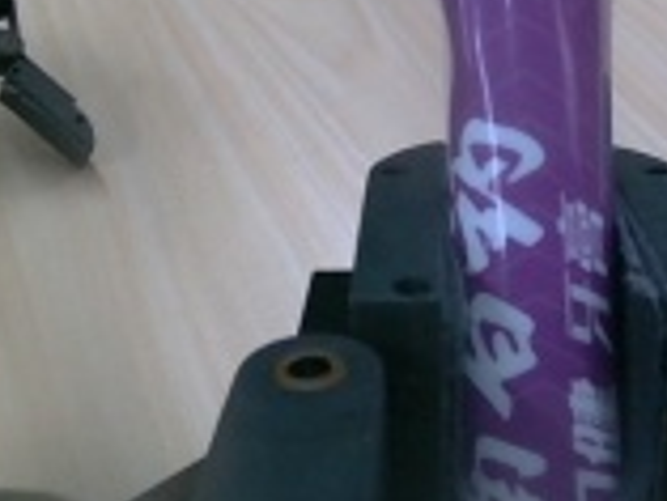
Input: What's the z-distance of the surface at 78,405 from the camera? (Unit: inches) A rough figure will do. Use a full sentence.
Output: Relative to the camera, the surface at 78,405 sits at a depth of 11 in.
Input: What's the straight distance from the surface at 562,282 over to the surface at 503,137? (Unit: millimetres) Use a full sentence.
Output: The direct distance between the surface at 562,282 and the surface at 503,137 works out to 15 mm.
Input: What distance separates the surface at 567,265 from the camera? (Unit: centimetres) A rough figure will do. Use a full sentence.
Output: Seen from the camera, the surface at 567,265 lies at a depth of 9 cm.
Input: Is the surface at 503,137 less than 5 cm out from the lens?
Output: No
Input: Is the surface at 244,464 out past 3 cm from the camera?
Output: Yes
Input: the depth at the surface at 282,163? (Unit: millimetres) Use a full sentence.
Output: Along the camera's viewing axis, the surface at 282,163 is 334 mm out.
